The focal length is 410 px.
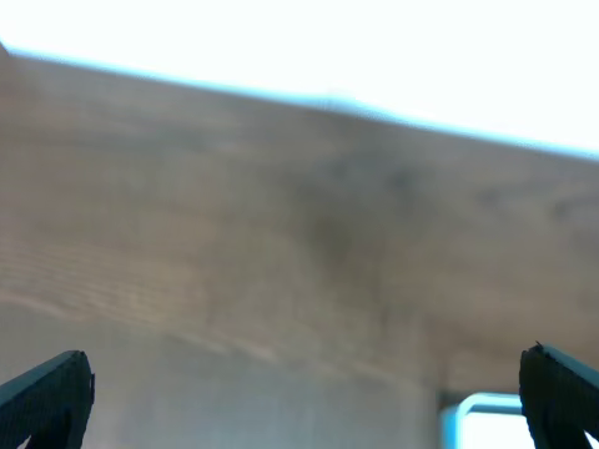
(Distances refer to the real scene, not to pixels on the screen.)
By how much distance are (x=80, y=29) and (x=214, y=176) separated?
271mm

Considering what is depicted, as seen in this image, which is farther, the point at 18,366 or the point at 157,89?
the point at 157,89

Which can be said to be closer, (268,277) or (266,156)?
(268,277)

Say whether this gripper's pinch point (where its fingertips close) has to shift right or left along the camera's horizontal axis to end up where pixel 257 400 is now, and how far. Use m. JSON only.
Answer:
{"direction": "left", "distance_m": 0.047}

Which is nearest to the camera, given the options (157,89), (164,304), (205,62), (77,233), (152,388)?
(152,388)

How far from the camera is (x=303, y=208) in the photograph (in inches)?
20.41

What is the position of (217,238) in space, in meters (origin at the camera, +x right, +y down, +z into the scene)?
(-0.099, 0.018, 0.502)

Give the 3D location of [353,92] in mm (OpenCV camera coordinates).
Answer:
(72, -173, 529)

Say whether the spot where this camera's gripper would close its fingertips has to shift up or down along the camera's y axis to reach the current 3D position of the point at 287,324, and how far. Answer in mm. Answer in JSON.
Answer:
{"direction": "down", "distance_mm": 79}

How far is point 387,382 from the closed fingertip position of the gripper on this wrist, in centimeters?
37.2

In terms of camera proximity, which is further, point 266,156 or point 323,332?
point 266,156

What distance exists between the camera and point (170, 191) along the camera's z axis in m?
0.531

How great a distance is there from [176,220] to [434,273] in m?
0.324

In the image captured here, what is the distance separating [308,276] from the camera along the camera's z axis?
481 mm

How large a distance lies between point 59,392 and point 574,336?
1.721 feet

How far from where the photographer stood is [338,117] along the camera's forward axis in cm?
57.8

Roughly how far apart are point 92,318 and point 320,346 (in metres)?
0.257

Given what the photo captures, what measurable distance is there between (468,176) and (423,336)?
227 mm

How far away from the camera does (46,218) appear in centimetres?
51.7

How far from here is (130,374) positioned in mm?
437

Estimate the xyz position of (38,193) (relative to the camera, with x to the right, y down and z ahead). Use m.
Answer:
(-0.334, -0.039, 0.531)

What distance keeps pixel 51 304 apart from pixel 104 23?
14.06 inches

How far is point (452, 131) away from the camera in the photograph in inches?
21.98

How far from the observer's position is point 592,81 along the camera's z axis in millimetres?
418

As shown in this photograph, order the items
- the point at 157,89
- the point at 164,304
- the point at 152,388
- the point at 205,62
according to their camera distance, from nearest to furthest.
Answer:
the point at 152,388, the point at 164,304, the point at 205,62, the point at 157,89

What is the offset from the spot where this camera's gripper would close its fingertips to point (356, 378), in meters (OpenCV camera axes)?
(0.058, 0.132, 0.337)

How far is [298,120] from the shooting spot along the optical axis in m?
0.576
